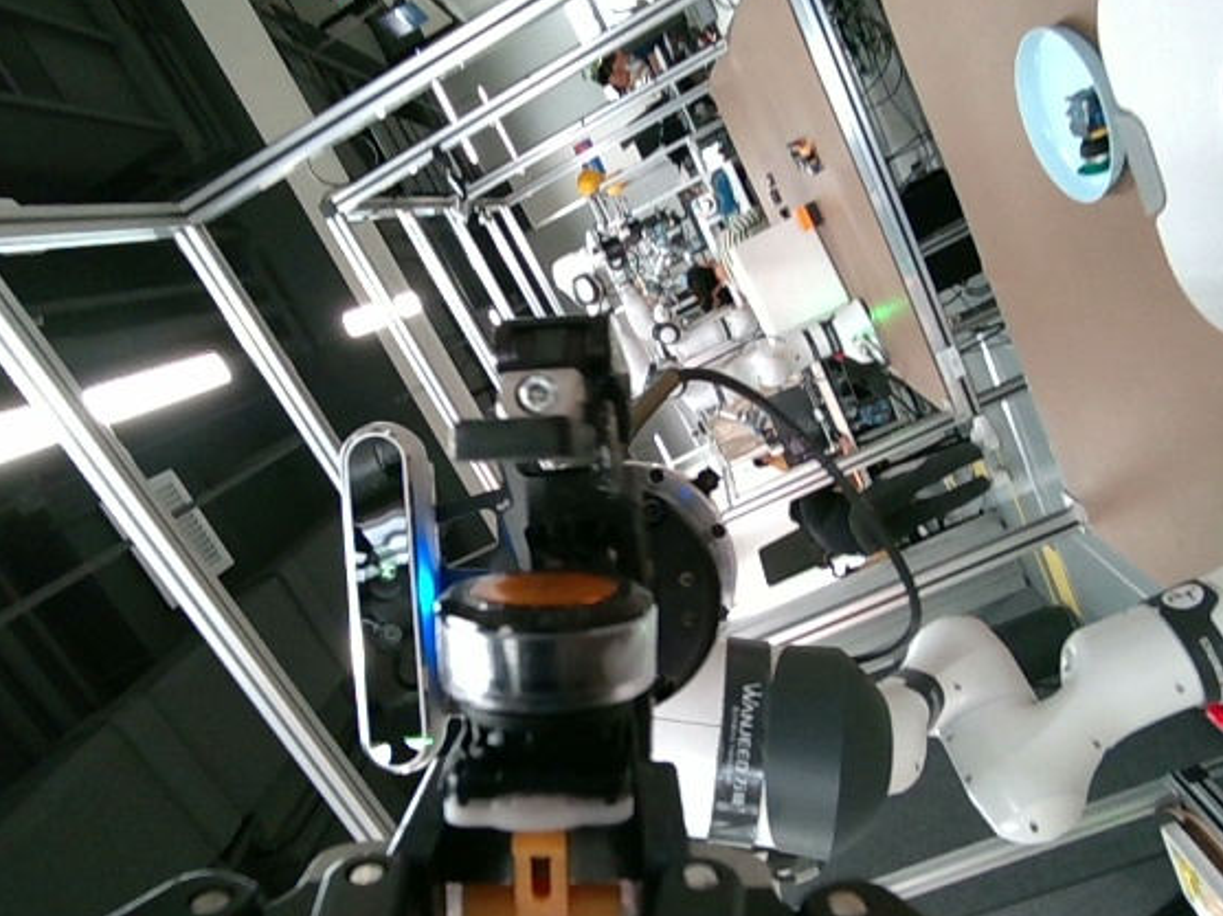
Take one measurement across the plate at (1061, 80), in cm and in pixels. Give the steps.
True size ≈ 17.6 cm
Opposite edges: (1047, 26), (1091, 201)
Size in pixels = √((1091 − 1047)² + (201 − 26)²) = 180 px
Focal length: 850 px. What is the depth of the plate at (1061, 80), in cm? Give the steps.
Distance from the camera = focal length × true size / size in pixels = 850 × 17.6 / 180 = 83.1 cm
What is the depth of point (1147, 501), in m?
1.16
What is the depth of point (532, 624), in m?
0.13
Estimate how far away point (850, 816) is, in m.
0.44
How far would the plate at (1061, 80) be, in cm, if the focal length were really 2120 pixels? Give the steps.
Distance from the camera = focal length × true size / size in pixels = 2120 × 17.6 / 180 = 207.3 cm
